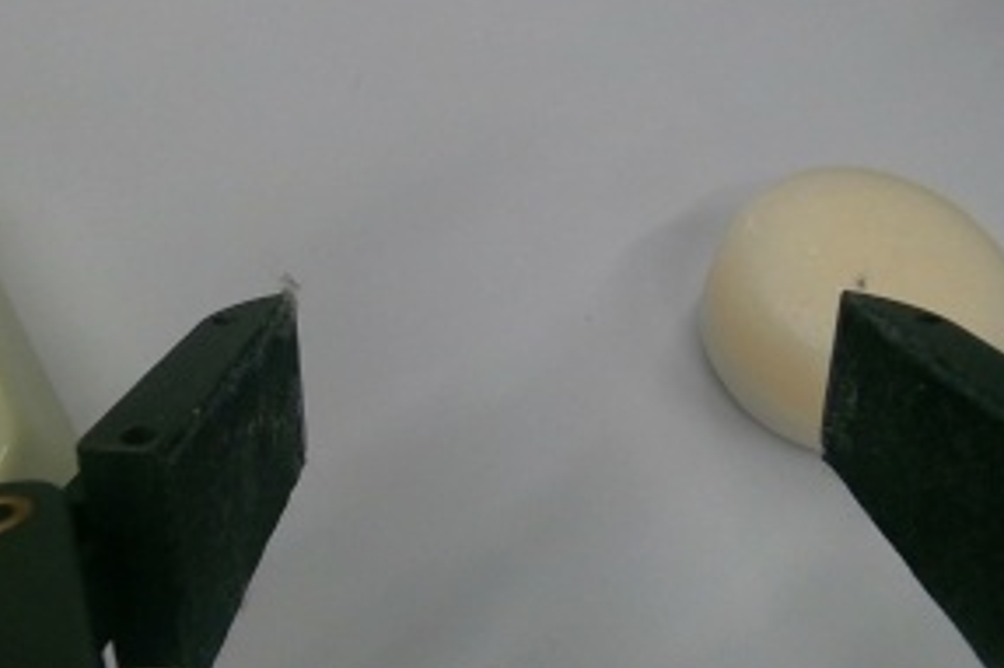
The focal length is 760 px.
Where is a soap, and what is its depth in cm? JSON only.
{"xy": [844, 229], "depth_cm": 16.8}
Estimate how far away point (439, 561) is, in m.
0.16
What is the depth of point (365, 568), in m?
0.16
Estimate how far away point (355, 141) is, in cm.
23.0
